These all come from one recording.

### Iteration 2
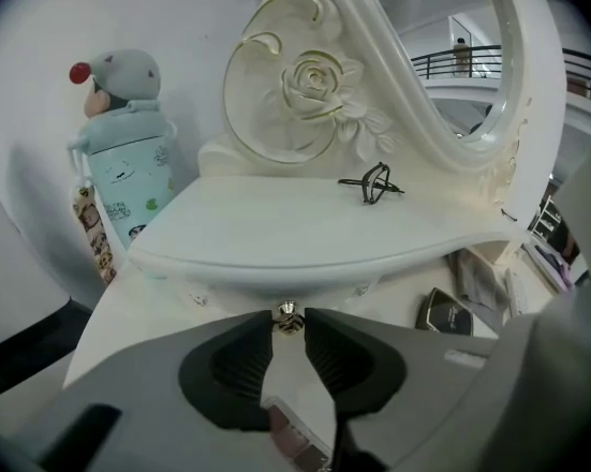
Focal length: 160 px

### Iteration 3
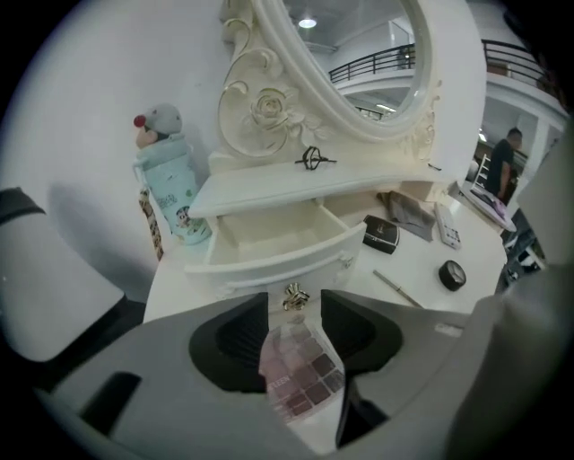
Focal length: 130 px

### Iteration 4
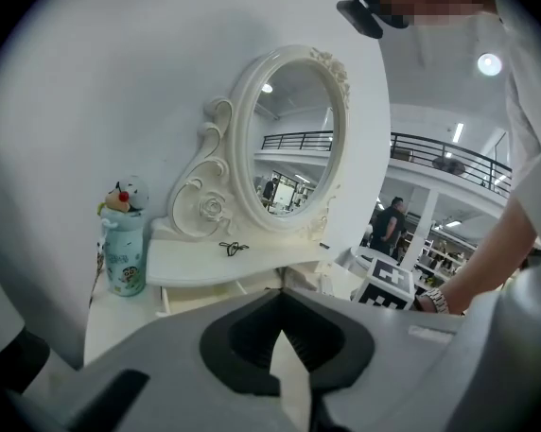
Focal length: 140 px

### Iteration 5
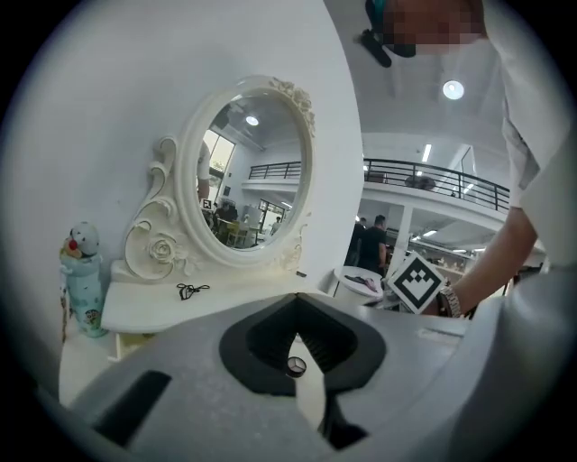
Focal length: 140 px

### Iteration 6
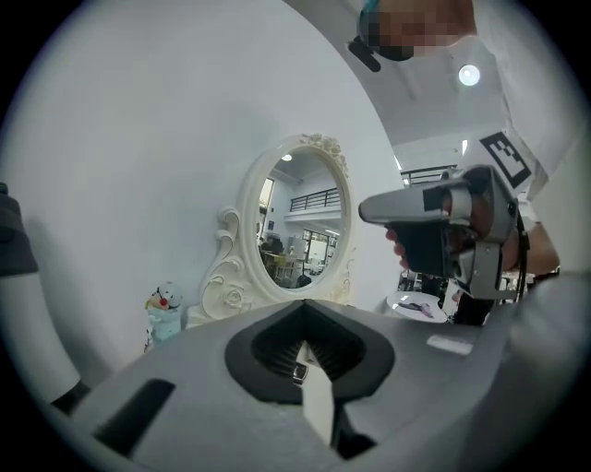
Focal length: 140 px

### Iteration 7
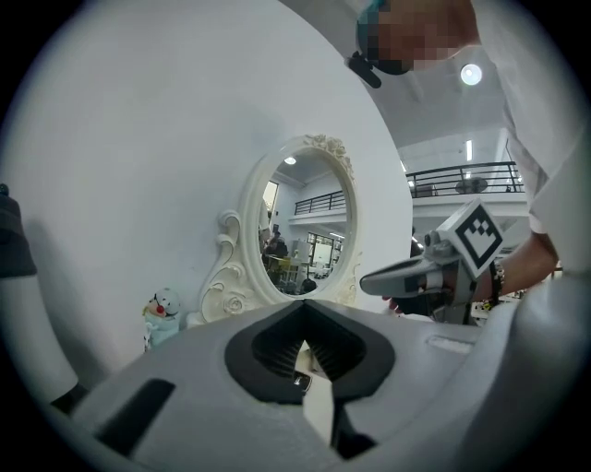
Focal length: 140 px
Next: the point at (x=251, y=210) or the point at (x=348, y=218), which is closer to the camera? The point at (x=251, y=210)
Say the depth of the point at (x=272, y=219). About 43.3 cm
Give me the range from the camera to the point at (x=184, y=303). About 28.9 cm
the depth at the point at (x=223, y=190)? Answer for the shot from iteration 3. About 16.3 cm
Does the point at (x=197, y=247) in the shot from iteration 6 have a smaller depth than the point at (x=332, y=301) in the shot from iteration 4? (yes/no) No
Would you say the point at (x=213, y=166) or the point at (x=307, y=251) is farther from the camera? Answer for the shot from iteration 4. The point at (x=307, y=251)
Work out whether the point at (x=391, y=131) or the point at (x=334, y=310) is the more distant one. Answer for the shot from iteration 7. The point at (x=391, y=131)
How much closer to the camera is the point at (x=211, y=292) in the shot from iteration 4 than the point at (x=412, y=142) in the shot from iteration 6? 283.2 cm
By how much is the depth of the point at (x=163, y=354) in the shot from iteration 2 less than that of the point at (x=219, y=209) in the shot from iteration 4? 26.9 cm
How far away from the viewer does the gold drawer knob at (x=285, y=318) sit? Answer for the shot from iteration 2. About 10.2 cm
